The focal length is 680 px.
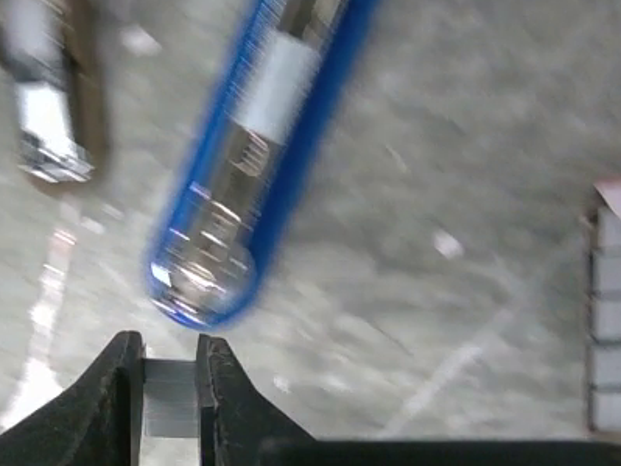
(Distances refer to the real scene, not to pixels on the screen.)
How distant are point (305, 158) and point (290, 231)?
24 mm

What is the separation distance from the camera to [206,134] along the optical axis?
0.207 meters

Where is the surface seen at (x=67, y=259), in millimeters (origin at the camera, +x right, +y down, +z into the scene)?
(-82, 9, 218)

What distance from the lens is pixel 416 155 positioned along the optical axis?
209 millimetres

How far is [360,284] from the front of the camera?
21.7cm

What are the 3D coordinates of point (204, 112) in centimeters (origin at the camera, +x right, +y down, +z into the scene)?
(-3.3, -3.7, 20.8)

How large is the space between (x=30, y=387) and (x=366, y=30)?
6.41 inches

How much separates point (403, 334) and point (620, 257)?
0.064 m

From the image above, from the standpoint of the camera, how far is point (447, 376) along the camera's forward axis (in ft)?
0.726

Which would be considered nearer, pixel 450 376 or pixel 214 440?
pixel 214 440

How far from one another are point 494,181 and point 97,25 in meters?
0.129

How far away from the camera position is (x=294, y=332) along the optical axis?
0.220 m

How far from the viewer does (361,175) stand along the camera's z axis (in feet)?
0.691

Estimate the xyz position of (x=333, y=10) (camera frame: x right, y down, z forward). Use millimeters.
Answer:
(5, -56, 177)

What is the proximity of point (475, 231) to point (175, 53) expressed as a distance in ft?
0.345

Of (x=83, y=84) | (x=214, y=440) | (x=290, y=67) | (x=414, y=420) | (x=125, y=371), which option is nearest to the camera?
(x=214, y=440)

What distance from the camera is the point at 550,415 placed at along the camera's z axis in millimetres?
222

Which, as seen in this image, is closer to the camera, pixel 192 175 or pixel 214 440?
pixel 214 440

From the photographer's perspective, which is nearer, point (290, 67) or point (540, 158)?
point (290, 67)

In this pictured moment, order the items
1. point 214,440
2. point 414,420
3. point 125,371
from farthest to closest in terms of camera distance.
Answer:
1. point 414,420
2. point 125,371
3. point 214,440

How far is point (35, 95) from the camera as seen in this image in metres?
0.189

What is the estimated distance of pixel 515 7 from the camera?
0.661 feet

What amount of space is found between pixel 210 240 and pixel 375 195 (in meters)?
0.055
